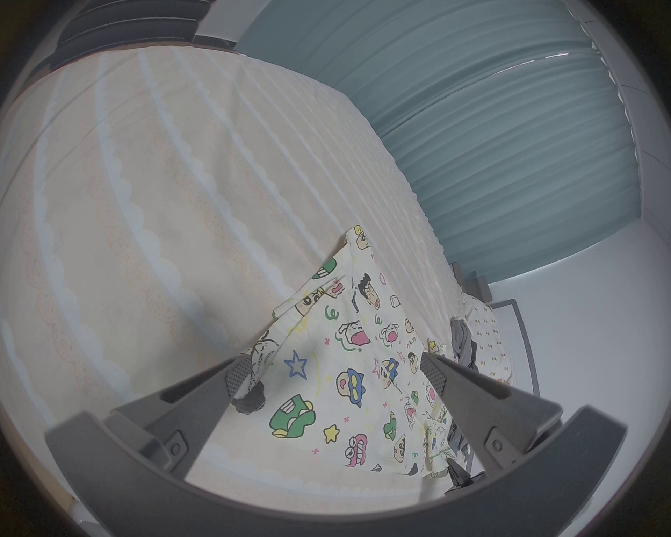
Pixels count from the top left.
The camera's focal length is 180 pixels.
Estimate the distance from the camera to pixel (188, 159). I need it in cm.
Answer: 13.8 centimetres
Estimate how far pixel (467, 245) lies from pixel (267, 226) in the physical scene. I need it in cm.
Answer: 173.7 centimetres
Compute the depth of pixel (193, 200) in camera coordinates. I need it in cm.
Answer: 13.6 centimetres
